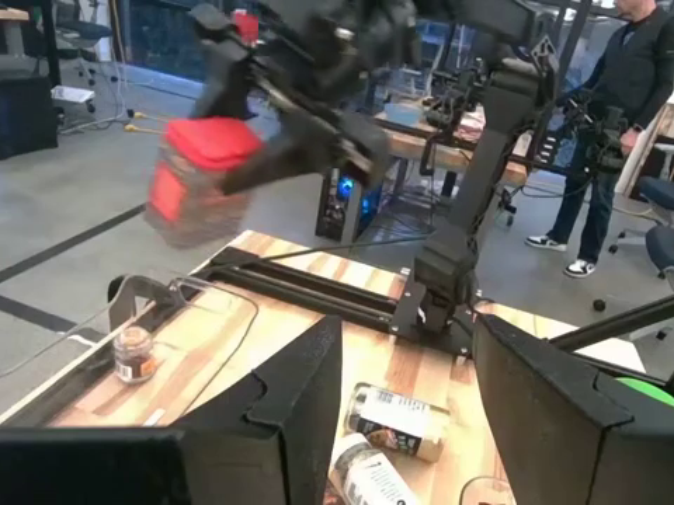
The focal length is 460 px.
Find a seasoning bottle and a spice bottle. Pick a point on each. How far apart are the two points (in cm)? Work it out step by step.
Seasoning bottle: at (403, 425), depth ≈ 49.6 cm
Spice bottle: at (135, 359), depth ≈ 52.7 cm
Offset across the image ≈ 31.7 cm
Depth offset = 52.7 − 49.6 = 3.1 cm
Distance = √(offset across the image² + depth offset²) = √(31.7² + 3.1²) = 31.9 cm
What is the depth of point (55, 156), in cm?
326.8
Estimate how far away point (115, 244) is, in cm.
242.5
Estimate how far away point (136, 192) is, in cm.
300.6
